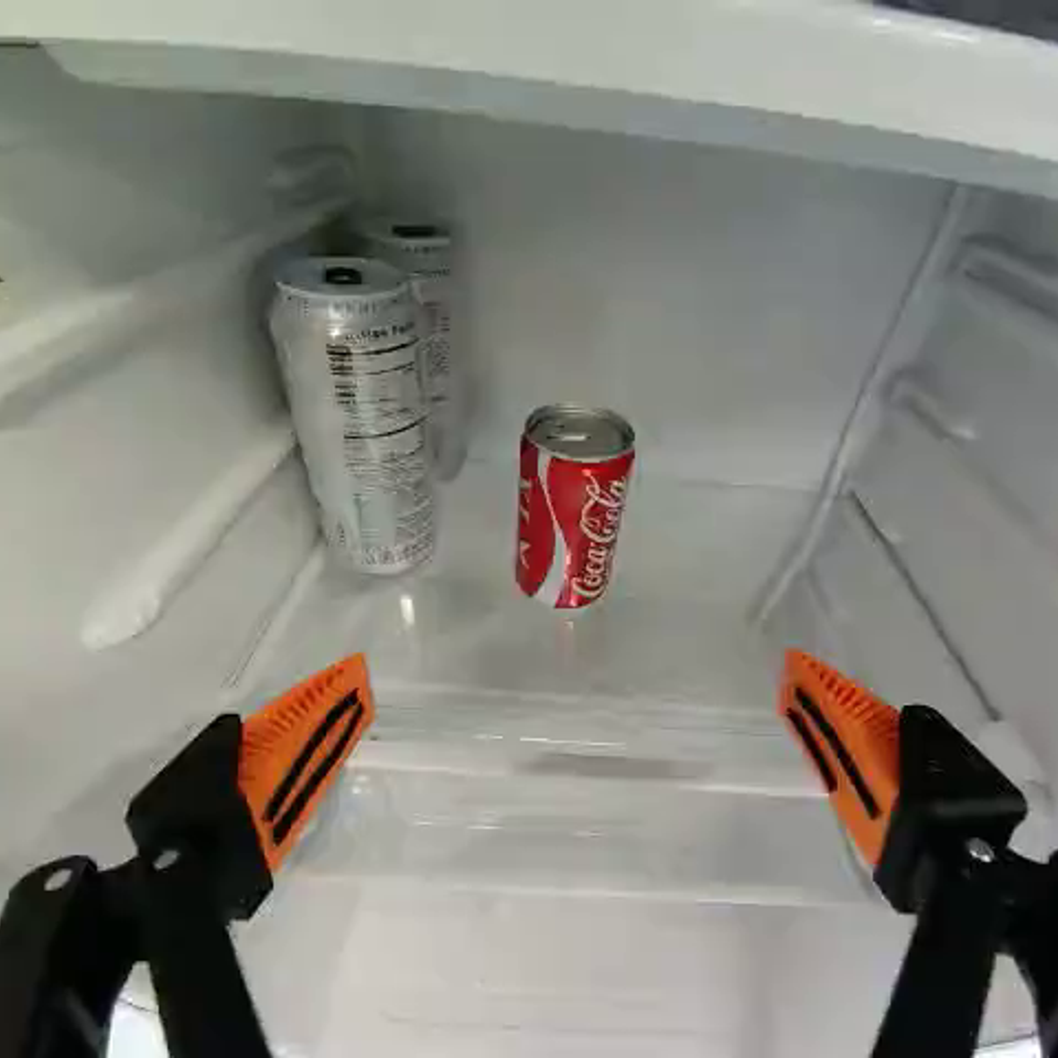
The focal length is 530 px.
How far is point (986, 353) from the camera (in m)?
0.305
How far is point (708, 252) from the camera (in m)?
0.337
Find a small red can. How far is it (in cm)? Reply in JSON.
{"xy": [576, 508], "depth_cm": 25.5}
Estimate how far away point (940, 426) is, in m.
0.339
